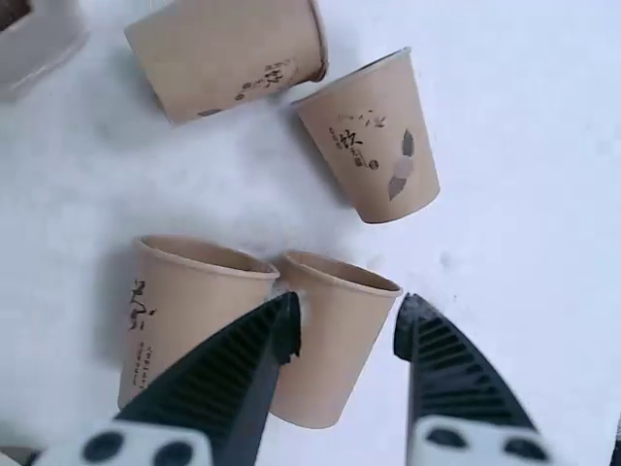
Side to side, the width of the leaf cup at x=374, y=136 is about 2.3 in.
Physically, the leaf cup at x=374, y=136 is about 3.2 in in length.
The z-distance from the camera to the plain cup at x=228, y=53 is 8.0 in.
From the viewpoint of this photo, the tipped tan paper cup at x=335, y=373 is 9.1 in away.
